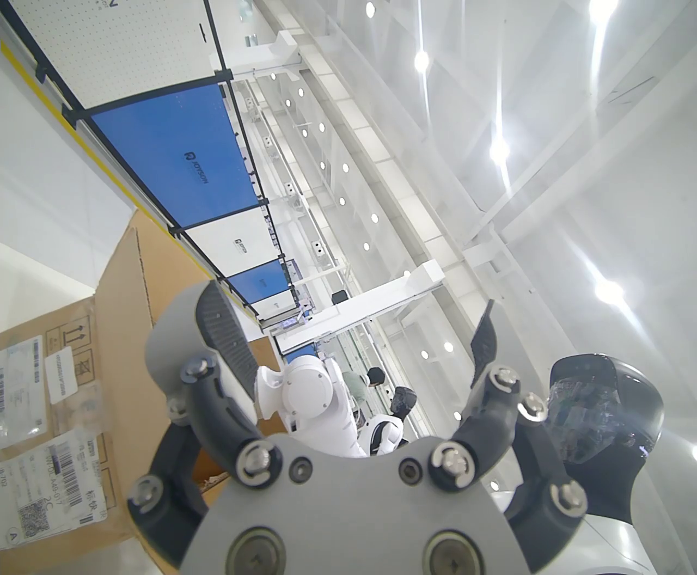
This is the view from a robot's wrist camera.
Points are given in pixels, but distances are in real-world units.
- spatial distance pixel <78, 295> to pixel <287, 239>: 7.36 metres
- pixel <511, 297> observed depth: 5.32 metres
- camera range to pixel <348, 22>: 6.18 metres
- distance camera to pixel <287, 239>: 7.51 metres
